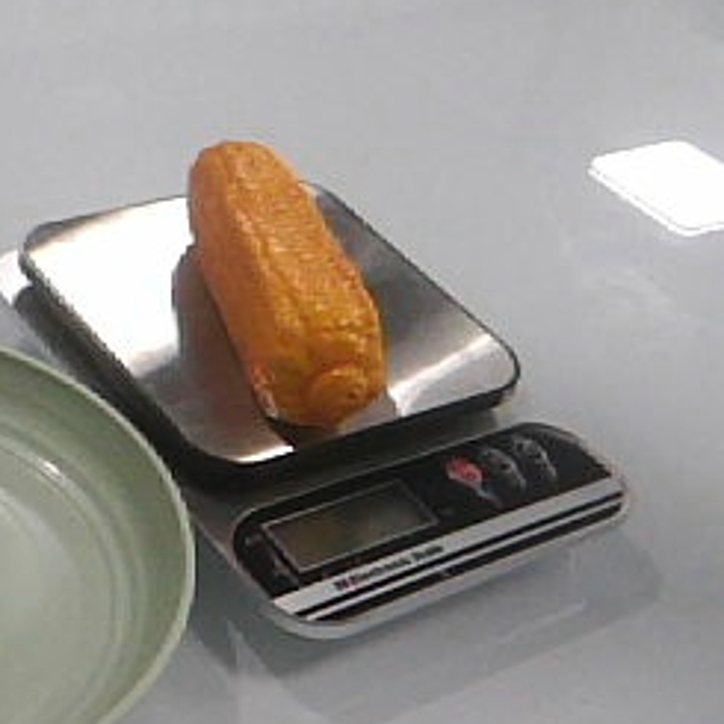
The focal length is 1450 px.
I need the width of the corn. 0.044 m
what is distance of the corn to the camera 0.435 m
